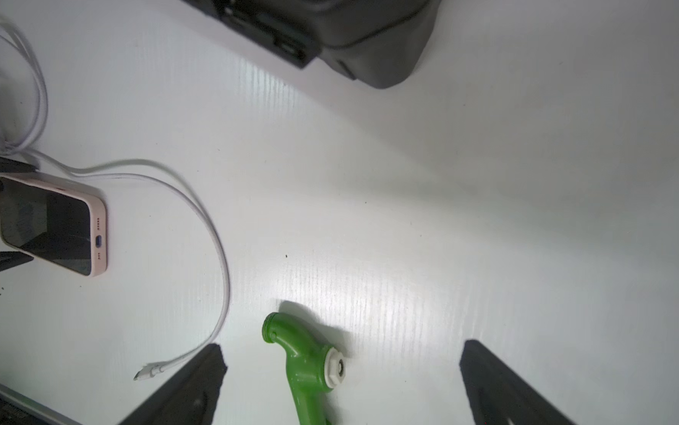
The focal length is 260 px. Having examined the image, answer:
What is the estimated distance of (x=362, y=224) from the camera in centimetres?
18.0

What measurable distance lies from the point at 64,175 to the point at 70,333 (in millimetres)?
165

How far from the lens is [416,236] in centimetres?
17.1

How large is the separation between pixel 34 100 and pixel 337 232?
1.137ft

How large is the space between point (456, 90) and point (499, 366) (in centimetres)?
13.8

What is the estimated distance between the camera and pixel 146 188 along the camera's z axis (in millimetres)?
234

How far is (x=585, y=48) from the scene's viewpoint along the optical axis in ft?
0.445

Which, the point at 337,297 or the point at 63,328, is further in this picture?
the point at 63,328

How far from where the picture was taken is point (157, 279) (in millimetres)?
242

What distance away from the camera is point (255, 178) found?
20.1cm

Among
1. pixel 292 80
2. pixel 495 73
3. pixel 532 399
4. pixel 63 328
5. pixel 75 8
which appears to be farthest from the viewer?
pixel 63 328

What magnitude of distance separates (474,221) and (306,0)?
144mm

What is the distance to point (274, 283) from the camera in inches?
8.09

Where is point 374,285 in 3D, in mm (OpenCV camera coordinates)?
(25, 48, 182)

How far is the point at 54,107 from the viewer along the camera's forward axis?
259mm

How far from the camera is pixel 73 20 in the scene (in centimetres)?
23.9

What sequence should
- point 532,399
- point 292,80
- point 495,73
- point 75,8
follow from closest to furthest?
point 532,399 < point 495,73 < point 292,80 < point 75,8

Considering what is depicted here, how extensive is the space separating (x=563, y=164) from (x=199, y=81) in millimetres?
257

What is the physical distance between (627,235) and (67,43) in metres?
0.458

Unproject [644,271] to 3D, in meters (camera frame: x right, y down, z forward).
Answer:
(0.165, 0.030, 0.138)

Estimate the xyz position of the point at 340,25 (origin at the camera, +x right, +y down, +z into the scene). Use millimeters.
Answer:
(0, -44, 66)

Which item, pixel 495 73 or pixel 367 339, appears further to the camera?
pixel 367 339

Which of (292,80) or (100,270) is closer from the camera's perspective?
(292,80)
